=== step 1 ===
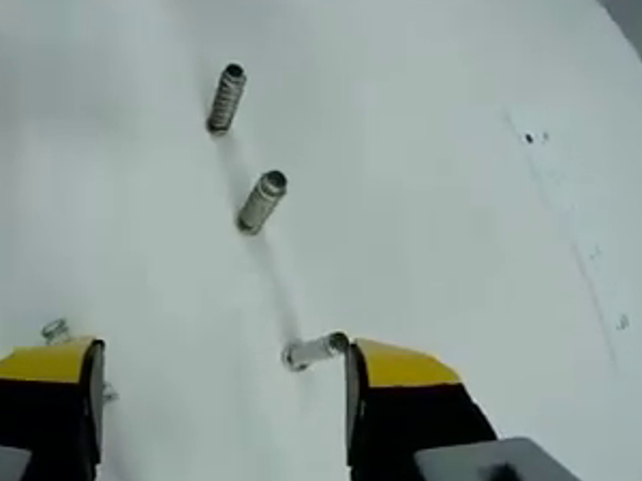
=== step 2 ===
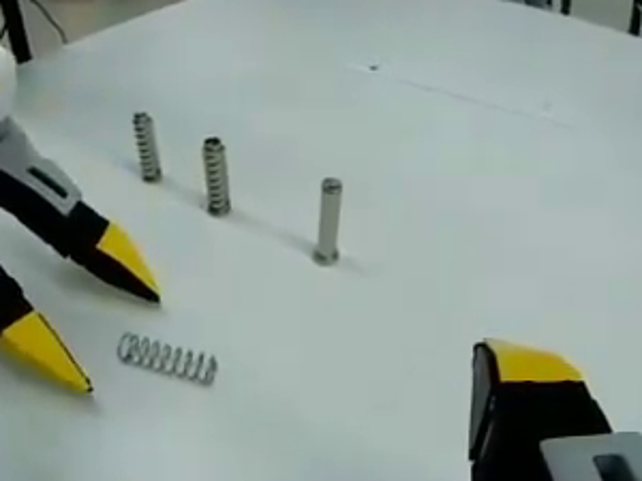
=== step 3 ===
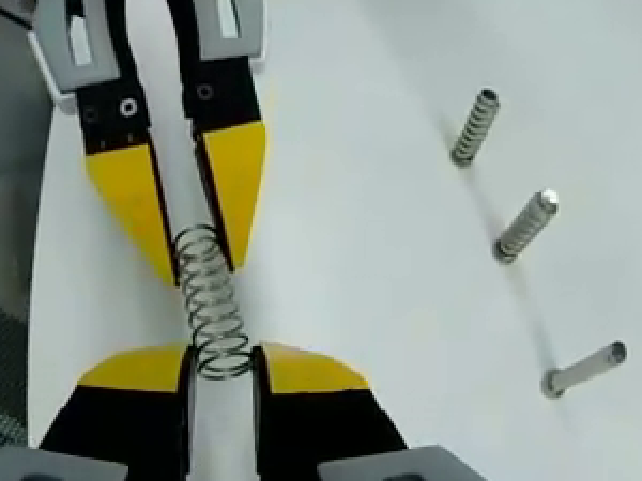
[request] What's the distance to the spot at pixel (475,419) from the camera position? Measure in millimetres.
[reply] 215
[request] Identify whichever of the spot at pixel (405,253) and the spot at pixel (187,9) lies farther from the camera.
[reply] spot at pixel (405,253)
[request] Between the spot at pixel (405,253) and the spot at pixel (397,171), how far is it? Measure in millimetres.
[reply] 57
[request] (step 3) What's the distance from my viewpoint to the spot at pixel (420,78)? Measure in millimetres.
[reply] 334
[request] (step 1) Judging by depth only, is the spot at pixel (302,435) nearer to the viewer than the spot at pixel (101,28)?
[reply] Yes
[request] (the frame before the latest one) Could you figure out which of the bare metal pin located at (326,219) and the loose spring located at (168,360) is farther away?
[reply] bare metal pin
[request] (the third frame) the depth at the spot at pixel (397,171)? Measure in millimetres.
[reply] 286
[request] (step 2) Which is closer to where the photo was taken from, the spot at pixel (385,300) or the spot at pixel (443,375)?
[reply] spot at pixel (443,375)
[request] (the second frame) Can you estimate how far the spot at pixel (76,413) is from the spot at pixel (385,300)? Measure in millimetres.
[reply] 182
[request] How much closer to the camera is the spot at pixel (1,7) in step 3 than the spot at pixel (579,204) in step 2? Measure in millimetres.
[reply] 111
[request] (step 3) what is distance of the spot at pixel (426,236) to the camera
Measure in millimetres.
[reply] 265
